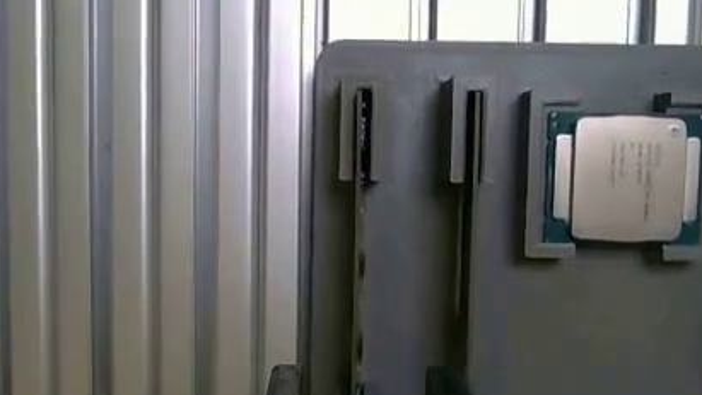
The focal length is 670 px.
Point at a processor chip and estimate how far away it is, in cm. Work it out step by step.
Position in the image: (629, 183)
Edge pixels: (631, 117), (631, 241)
Size in pixels = 241 - 117 = 124 px
Actual size: about 4.2 cm
Distance from the camera = focal length * actual size / size in pixels = 670 * 4.2 / 124 = 22.7 cm
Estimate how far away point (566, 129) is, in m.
0.228
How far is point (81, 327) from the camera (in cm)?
25.7
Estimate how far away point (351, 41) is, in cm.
24.1
